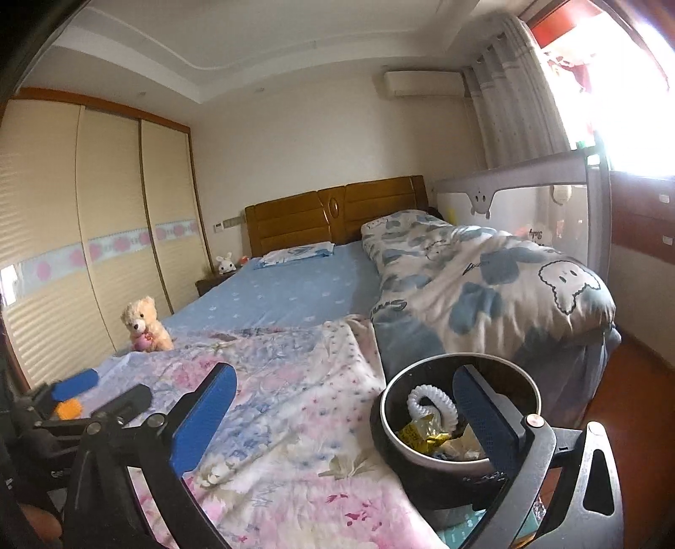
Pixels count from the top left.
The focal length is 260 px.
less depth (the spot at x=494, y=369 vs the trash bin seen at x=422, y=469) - The trash bin seen at x=422, y=469.
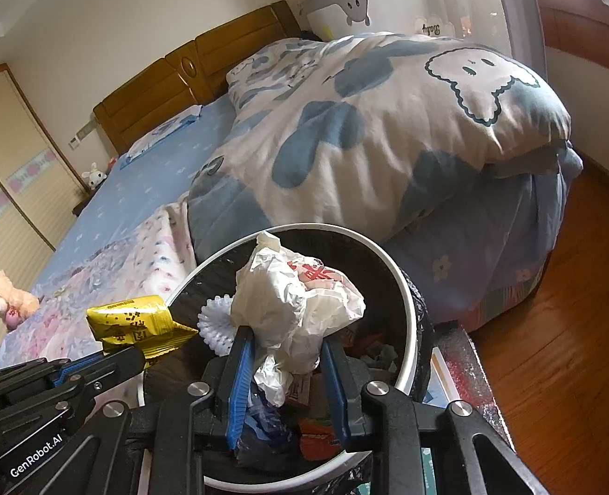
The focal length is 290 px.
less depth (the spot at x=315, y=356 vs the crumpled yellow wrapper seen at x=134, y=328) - The spot at x=315, y=356.
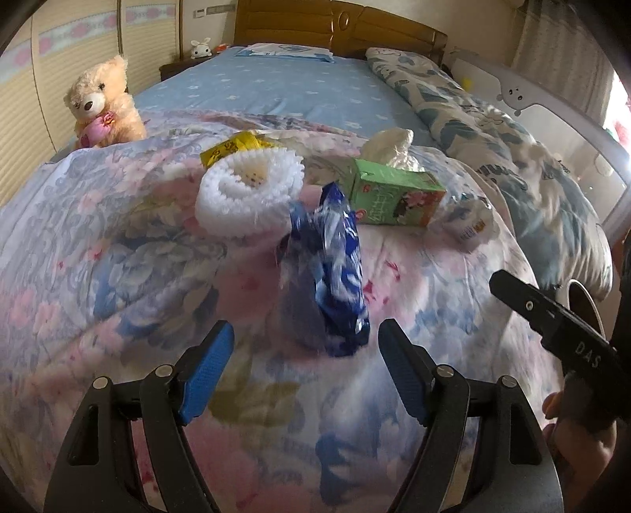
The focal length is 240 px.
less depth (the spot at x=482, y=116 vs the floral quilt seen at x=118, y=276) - The floral quilt seen at x=118, y=276.
